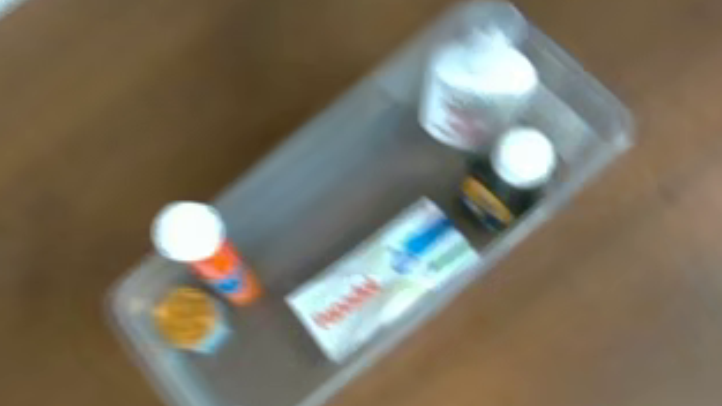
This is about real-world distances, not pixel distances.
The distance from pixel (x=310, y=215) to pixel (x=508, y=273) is 14 cm.
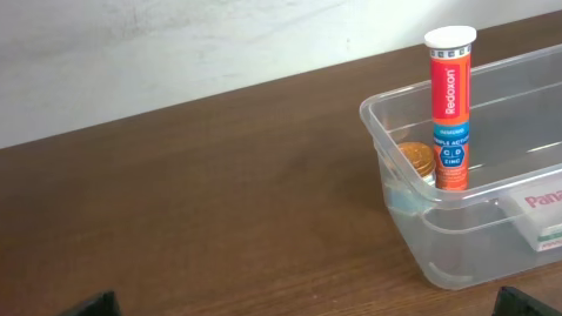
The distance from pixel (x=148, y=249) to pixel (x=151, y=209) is 6 cm.
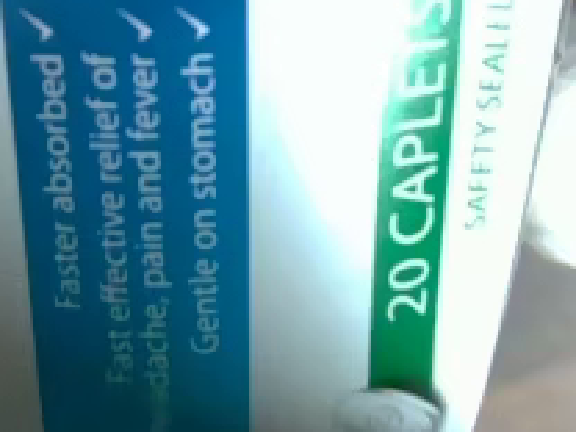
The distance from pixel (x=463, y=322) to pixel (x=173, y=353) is 2 cm.
